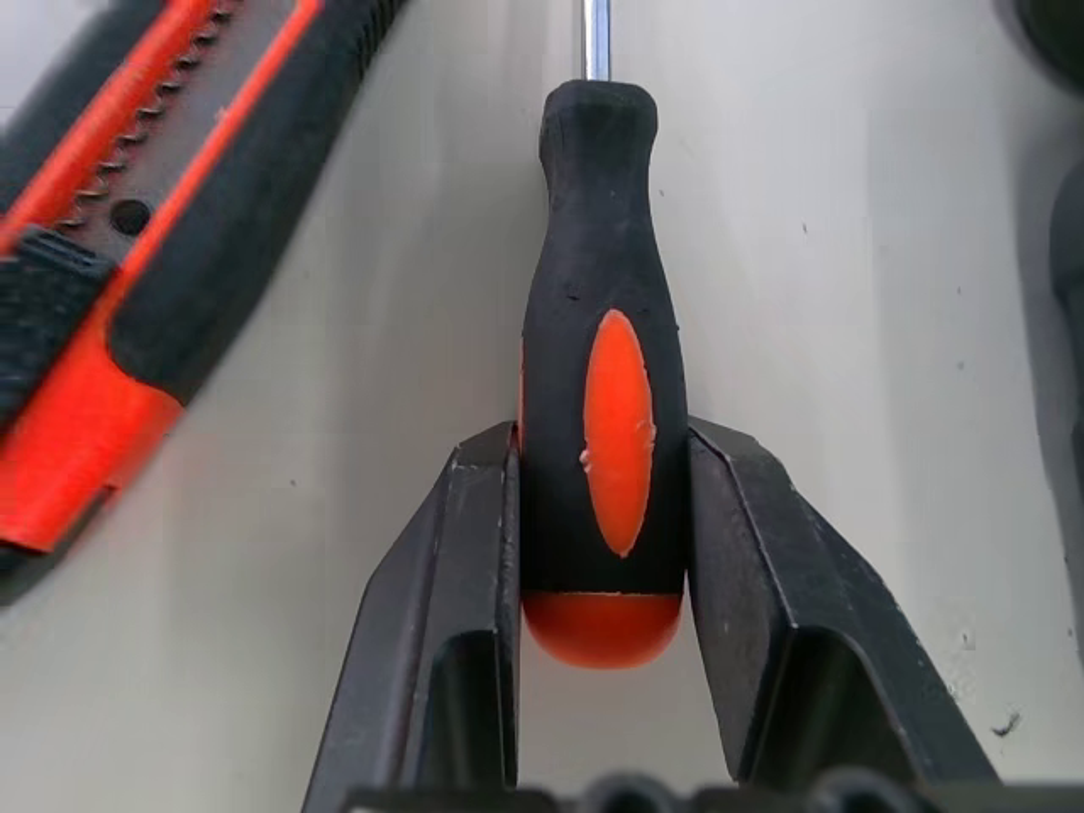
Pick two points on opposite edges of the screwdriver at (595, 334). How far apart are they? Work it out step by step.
Real size ≈ 2.0 cm
Endpoints: (522, 335), (676, 333)
Size in the image = √((676 − 522)² + (335 − 333)²) = 154 px
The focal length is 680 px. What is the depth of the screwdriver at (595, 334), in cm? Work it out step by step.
Distance = focal length × real size / size in the image = 680 × 2.0 / 154 = 8.8 cm
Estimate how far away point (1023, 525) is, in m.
0.119
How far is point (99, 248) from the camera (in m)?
0.083
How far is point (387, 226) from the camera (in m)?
0.110
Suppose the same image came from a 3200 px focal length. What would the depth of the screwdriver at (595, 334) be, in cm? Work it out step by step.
Distance = focal length × real size / size in the image = 3200 × 2.0 / 154 = 41.6 cm
